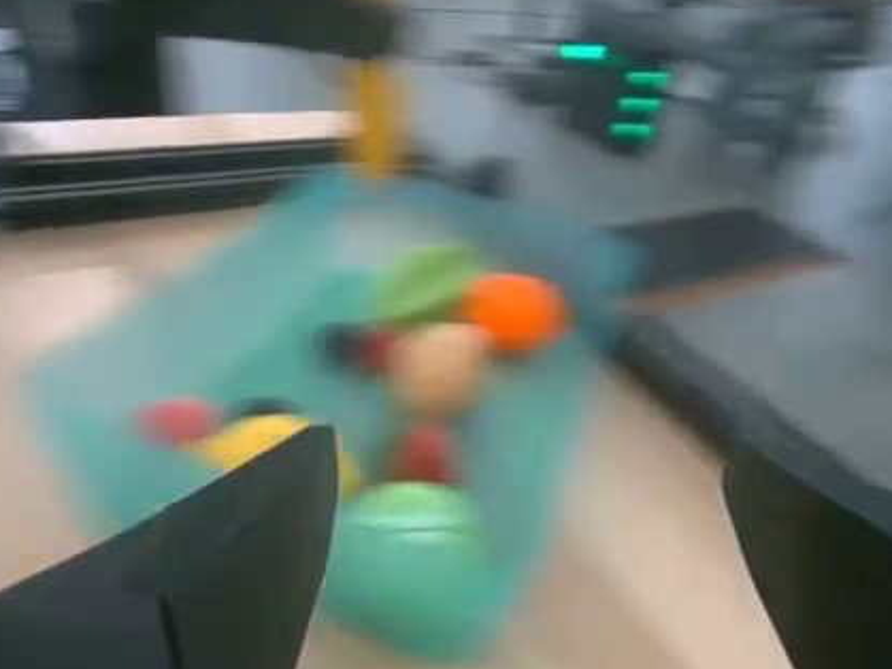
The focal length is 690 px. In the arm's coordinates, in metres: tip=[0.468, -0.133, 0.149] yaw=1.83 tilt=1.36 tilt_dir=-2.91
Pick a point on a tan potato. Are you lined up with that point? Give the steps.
Tan potato: at (441, 354)
Spot straight below the gripper: below the picture
Offset right in the picture ~ -0.006 m
Offset up in the picture ~ 0.203 m
Picture right, in the arm's axes = (cos(yaw), sin(yaw)) = (cos(1.83), sin(1.83)) = (-0.256, 0.967)
Picture up, in the arm's axes = (-sin(yaw), cos(yaw)) = (-0.967, -0.256)
Move = offset right * picture right + offset up * picture up = -0.006 * (-0.256, 0.967) + 0.203 * (-0.967, -0.256) = (-0.195, -0.058) m
Target = tip + move = (0.468, -0.133) + (-0.195, -0.058) = (0.273, -0.191) m
Distance to move = sqrt((-0.195)**2 + (-0.058)**2) = 0.203 m
Lined up (within 0.02 m)? 0.203 >= 0.02, so no
